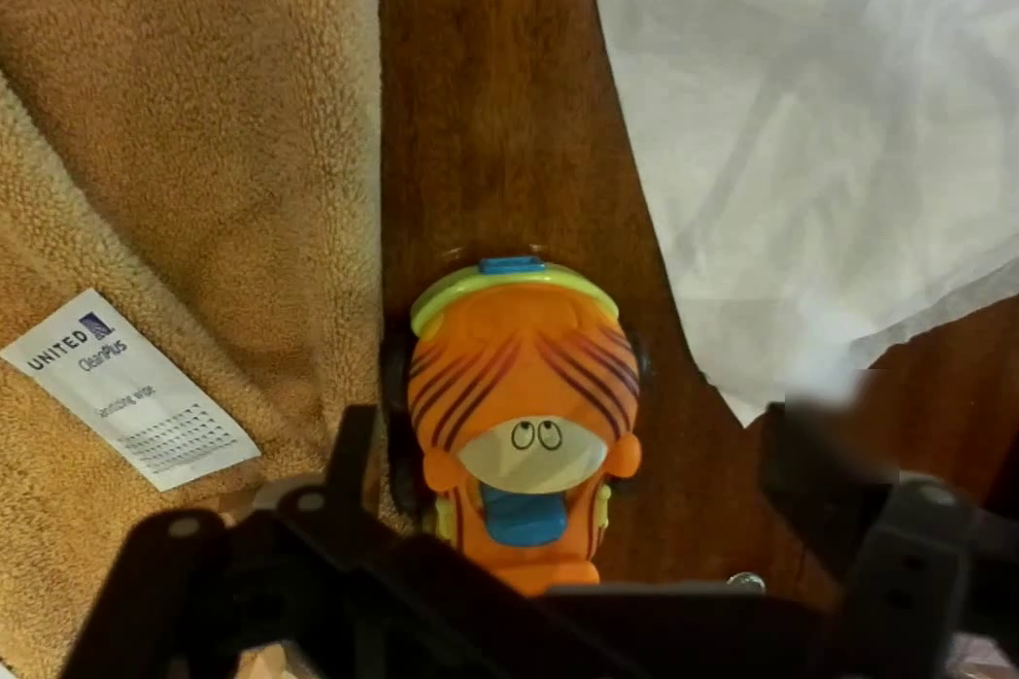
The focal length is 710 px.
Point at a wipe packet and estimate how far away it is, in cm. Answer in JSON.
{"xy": [129, 390], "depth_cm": 24.8}
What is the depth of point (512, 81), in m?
0.237
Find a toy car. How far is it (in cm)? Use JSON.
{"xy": [526, 387], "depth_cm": 21.7}
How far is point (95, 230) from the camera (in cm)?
22.1
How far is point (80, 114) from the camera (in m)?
0.226
